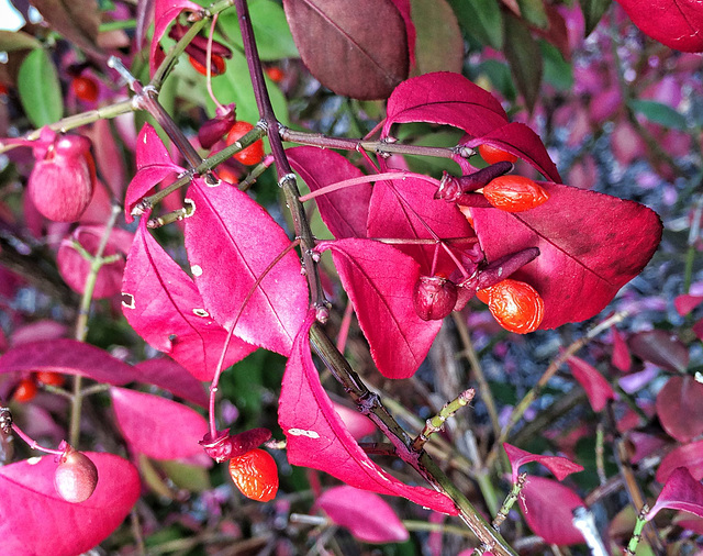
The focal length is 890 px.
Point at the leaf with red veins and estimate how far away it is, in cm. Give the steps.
Location: (333, 435)
Endpoints: (285, 374), (452, 514)
Apparent span = sqrt((452 - 285)^2 + (514 - 374)^2) = 218 px
True span: about 2.9 cm
Depth = focal length * true span / apparent span = 890 * 2.9 / 218 = 11.8 cm
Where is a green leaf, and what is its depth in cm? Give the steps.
Location: (523, 59)
Endpoints: (512, 15), (534, 107)
Apparent span = sqrt((534 - 512)^2 + (107 - 15)^2) = 95 px
True span: about 2.0 cm
Depth = focal length * true span / apparent span = 890 * 2.0 / 95 = 18.7 cm
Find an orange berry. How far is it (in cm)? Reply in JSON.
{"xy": [255, 475], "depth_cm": 12.7}
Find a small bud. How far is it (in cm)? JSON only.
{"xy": [434, 297], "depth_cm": 12.0}
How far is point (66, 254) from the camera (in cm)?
22.2
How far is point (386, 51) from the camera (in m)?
0.147
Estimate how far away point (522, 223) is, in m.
0.124
